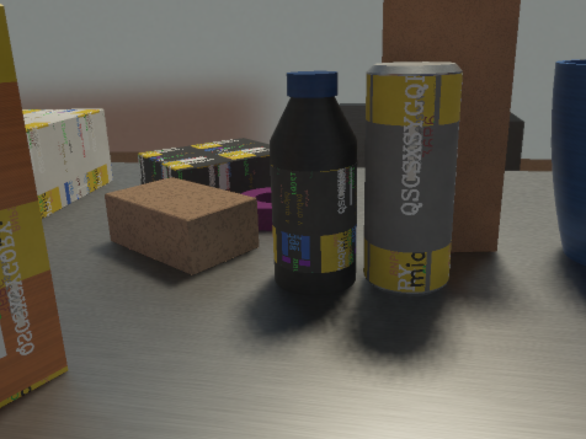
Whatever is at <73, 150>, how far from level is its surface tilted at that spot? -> 90 degrees
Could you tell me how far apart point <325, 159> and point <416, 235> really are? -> 6.7 cm
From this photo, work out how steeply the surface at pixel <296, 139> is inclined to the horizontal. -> 62 degrees
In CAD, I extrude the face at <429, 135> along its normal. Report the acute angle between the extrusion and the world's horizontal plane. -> 0 degrees
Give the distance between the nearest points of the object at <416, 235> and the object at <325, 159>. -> 0.5 cm
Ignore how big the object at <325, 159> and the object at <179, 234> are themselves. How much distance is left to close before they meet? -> 3.8 cm
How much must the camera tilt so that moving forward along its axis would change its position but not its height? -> 19 degrees
